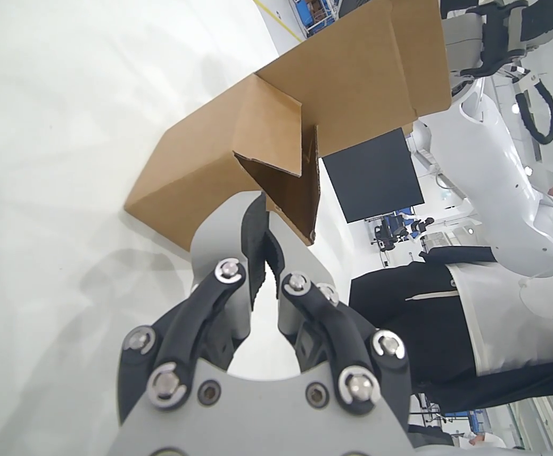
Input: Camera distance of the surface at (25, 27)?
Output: Maybe 11.2 centimetres.
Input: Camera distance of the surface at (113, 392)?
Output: Maybe 11.3 centimetres.
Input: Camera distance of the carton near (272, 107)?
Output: Maybe 14.7 centimetres.
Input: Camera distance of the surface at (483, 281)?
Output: Maybe 67.9 centimetres.
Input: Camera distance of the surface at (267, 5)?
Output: Maybe 325.4 centimetres.
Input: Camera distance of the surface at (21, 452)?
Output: Maybe 7.8 centimetres.
